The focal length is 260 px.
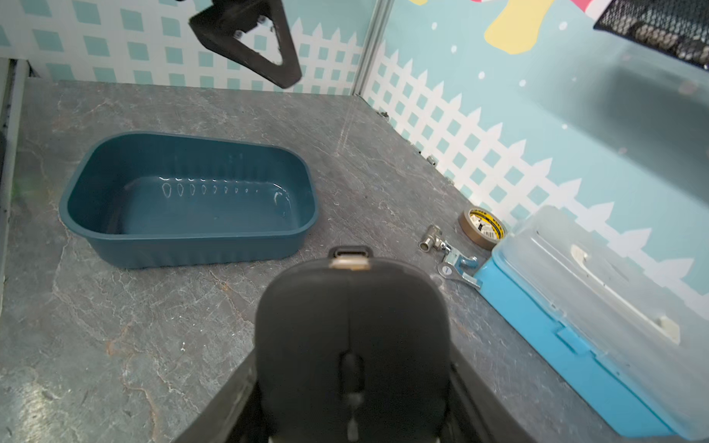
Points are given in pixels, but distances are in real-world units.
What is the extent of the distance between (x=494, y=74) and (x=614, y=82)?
204 millimetres

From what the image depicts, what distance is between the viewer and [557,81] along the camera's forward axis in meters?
0.488

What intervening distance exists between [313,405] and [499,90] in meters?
0.674

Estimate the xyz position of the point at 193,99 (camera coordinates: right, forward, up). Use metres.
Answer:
(-0.332, 0.525, 0.235)

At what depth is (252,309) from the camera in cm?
29.4

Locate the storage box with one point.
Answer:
(189, 236)

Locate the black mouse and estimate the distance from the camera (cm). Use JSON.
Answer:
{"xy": [353, 324], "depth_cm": 7.0}

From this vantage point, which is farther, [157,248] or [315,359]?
[157,248]

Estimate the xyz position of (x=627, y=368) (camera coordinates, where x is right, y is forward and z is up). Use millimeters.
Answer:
(329, 314, -165)

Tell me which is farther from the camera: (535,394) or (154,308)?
(535,394)

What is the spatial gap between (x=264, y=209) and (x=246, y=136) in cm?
19.5

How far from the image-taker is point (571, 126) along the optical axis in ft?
1.599

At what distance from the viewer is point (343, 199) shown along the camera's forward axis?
47.4 centimetres

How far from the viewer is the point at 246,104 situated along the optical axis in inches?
22.74

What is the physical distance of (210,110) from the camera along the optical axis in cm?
51.8

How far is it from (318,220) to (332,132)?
0.281 m

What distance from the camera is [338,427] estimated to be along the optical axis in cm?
7.3

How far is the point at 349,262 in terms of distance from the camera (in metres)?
0.075

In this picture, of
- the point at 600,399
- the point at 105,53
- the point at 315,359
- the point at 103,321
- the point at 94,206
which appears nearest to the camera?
the point at 315,359
